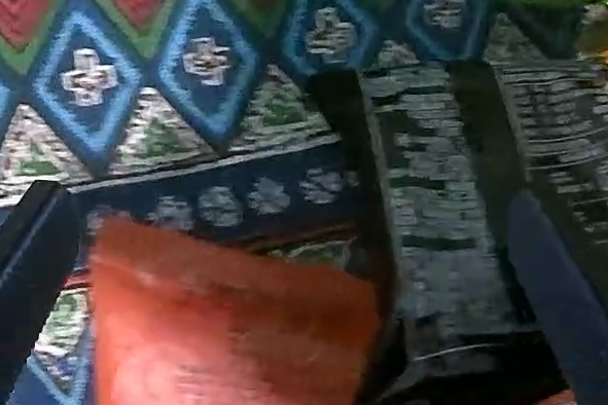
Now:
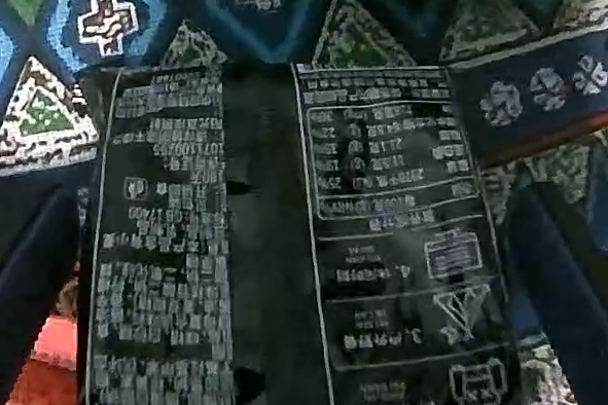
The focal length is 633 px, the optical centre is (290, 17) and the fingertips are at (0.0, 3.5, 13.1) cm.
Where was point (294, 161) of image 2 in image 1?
[505, 120]
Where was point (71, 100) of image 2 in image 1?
[303, 98]
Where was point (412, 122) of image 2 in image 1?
[577, 92]
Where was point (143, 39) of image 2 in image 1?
[359, 50]
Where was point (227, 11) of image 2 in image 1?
[420, 29]
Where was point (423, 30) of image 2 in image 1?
[560, 42]
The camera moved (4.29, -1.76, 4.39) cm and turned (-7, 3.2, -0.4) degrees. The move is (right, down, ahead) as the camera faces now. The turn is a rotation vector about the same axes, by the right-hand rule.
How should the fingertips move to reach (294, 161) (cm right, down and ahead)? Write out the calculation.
Match in image 1: (505, 120)
Lens distortion: too large to triangulate
Estimated depth ≈ 10.6 cm
Right of the camera = (x - centre x) · depth / focal length = (294 - 290) · 10.6 / 633 = 0.1 cm
Down from the camera = (y - centre y) · depth / focal length = (161 - 17) · 10.6 / 633 = 2.4 cm
Offset = (right, down, depth) - fingertips = (0.1, 2.4, 10.6) - (0.0, 3.5, 13.1) = (0.1, -1.1, -2.5) cm
Between the fingers? maybe
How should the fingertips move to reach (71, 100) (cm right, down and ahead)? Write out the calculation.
Match in image 1: (303, 98)
Lens distortion: small
With the camera's turn undone = (303, 98) rotated by (7, -3.2, 0.4) degrees = (267, 20)
Disparity in x = 267 - 71 = 196 px
Pixels from centre = 267 - 290 = -23 px
Depth = (focal length · move right - pixels from centre · move ahead) / disparity = (633 · 4.29 - (-23) · 4.39) / 196 = (2715.57 - (-100.97)) / 196 = 2816.54 / 196 = 14.4 cm
Right of the camera ≈ -5.2 cm
Down from the camera ≈ 2.0 cm
Offset = (right, down, depth) - fingertips = (-5.2, 2.0, 14.4) - (0.0, 3.5, 13.1) = (-5.2, -1.5, 1.3) cm
Between the fingers? no
